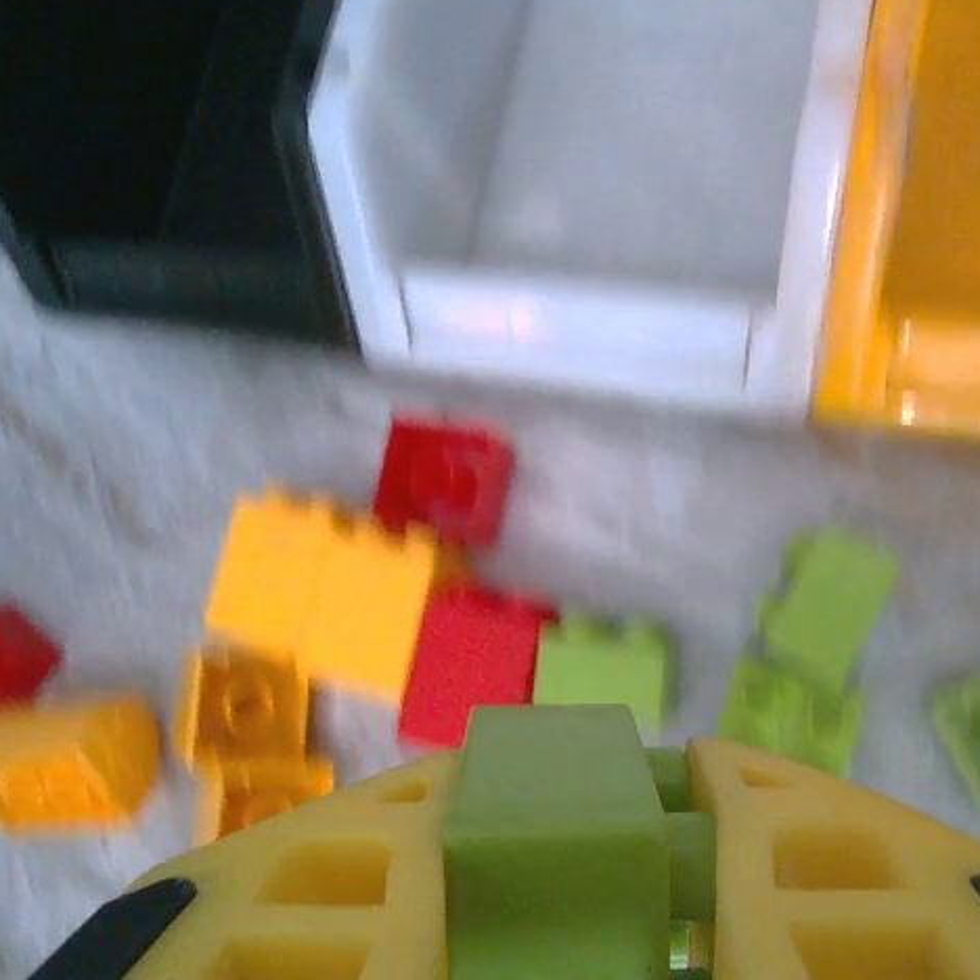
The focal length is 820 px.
<question>Suppose a bug flipped the camera feed horizontally. Would the lime green lego at [543, 817] then show up to the left or right of the loose legos at [327, 583]?</question>
<answer>left</answer>
<question>To focus on the lime green lego at [543, 817] instead of the loose legos at [327, 583], should a photographer set the lens farther or nearer?</question>
<answer>nearer</answer>
<question>If a robot sorting these two by position mixed up its rule and ordered them left-to-right instead of right-to-left, which comes first, the lime green lego at [543, 817] or the loose legos at [327, 583]?</question>
<answer>the loose legos</answer>
<question>With focus locked on the lime green lego at [543, 817], does the loose legos at [327, 583] sit behind the focus or in front of the focus?</question>
<answer>behind the focus</answer>
